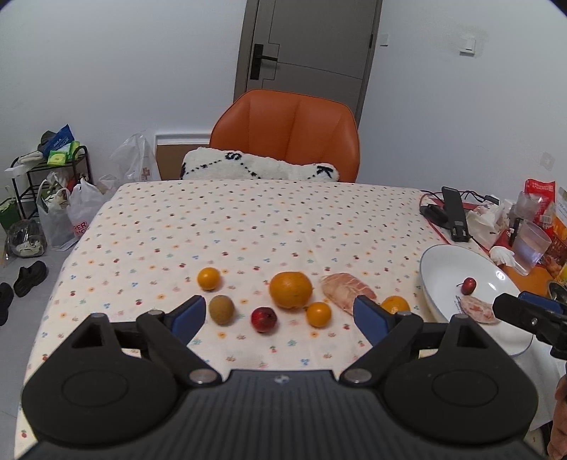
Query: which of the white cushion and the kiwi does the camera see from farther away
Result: In terms of distance to the camera, between the white cushion and the kiwi the larger belongs to the white cushion.
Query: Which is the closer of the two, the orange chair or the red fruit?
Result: Weighing the orange chair against the red fruit for camera distance, the nearer is the red fruit.
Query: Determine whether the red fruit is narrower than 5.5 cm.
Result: Yep
